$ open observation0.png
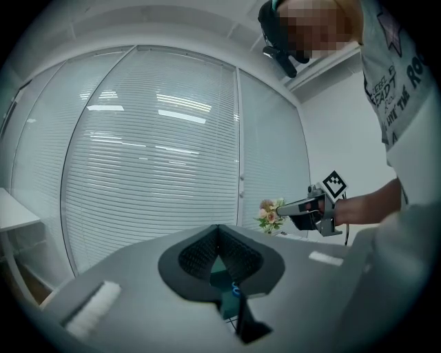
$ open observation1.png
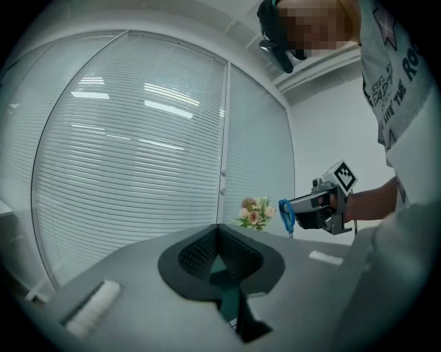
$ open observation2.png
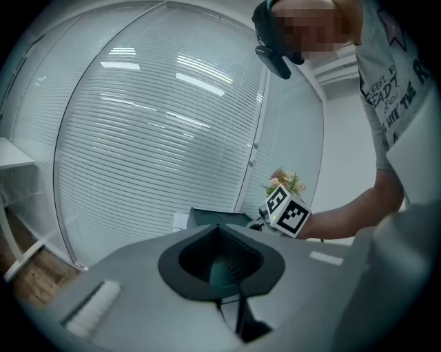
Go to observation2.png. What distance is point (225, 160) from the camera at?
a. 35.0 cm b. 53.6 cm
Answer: b. 53.6 cm
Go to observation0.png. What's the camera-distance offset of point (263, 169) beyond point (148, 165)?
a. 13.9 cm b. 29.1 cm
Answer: b. 29.1 cm
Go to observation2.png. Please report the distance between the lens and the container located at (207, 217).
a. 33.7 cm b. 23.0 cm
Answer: a. 33.7 cm
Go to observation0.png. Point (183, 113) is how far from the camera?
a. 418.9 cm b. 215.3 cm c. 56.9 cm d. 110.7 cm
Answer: c. 56.9 cm
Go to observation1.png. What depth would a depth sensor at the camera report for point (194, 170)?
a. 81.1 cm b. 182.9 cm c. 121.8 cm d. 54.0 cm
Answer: d. 54.0 cm
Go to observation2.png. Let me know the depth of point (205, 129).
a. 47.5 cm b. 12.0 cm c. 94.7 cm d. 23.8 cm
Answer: a. 47.5 cm
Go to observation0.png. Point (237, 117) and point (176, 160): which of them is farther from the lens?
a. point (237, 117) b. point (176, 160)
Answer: a. point (237, 117)
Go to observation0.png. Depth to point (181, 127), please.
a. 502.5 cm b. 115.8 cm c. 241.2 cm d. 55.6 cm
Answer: d. 55.6 cm
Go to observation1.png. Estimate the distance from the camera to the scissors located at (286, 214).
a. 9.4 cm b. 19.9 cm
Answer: b. 19.9 cm
